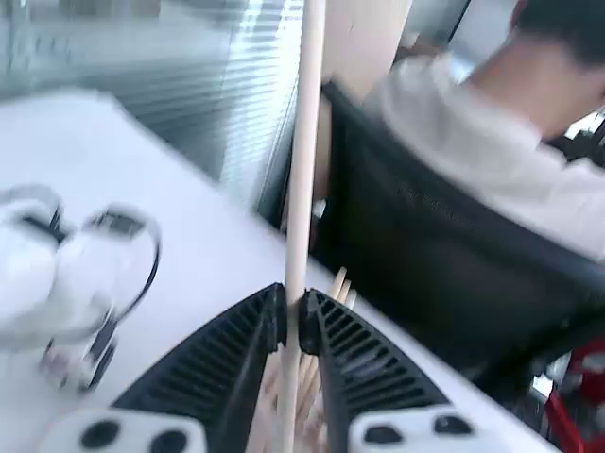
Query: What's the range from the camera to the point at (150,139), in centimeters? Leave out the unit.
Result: 62
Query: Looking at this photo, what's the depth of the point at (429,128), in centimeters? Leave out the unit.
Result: 51
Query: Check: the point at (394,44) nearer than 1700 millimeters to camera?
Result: yes
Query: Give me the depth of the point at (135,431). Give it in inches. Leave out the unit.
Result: 3
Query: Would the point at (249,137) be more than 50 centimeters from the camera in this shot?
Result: yes
